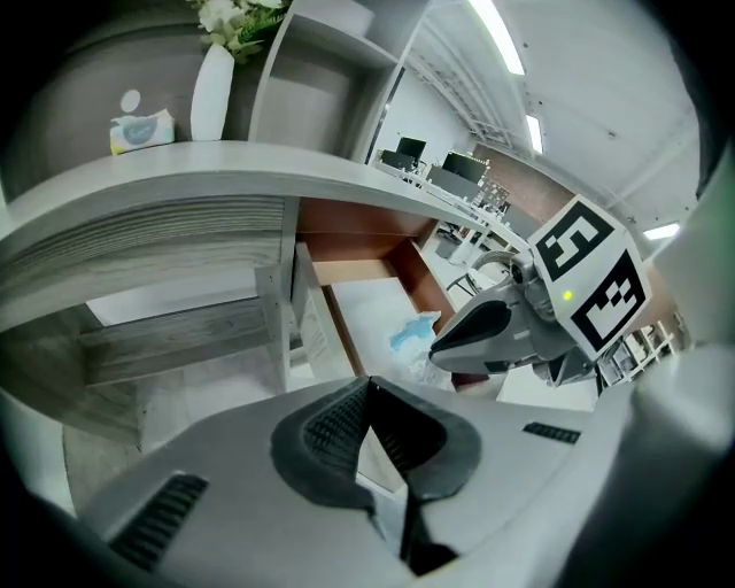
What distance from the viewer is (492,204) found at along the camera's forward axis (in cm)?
180.0

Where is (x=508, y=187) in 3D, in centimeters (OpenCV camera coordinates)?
(374.1, -286.0, 347.9)

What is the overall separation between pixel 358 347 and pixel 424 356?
0.07 m

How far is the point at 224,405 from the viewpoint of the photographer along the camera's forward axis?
1.327 ft

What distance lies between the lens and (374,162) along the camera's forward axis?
2.92m

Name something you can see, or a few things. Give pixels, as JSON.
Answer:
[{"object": "slim white vase", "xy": [214, 92]}, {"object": "small box", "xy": [140, 129]}]

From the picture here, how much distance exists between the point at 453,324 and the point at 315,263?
0.19 meters

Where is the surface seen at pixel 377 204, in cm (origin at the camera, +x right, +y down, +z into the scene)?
(0.5, -5.9, 10.7)

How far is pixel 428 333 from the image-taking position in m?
0.20

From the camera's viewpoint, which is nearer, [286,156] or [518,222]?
[286,156]

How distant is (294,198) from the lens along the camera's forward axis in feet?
0.37

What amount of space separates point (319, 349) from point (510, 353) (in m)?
0.15

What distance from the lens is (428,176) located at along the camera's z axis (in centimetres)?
216.2

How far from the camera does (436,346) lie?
0.563ft

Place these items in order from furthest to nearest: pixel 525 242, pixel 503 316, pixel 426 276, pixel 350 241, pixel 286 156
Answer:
pixel 525 242
pixel 426 276
pixel 350 241
pixel 503 316
pixel 286 156

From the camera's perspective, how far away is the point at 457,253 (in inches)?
86.42

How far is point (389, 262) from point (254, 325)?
410 mm

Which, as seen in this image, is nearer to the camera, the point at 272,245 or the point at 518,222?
the point at 272,245
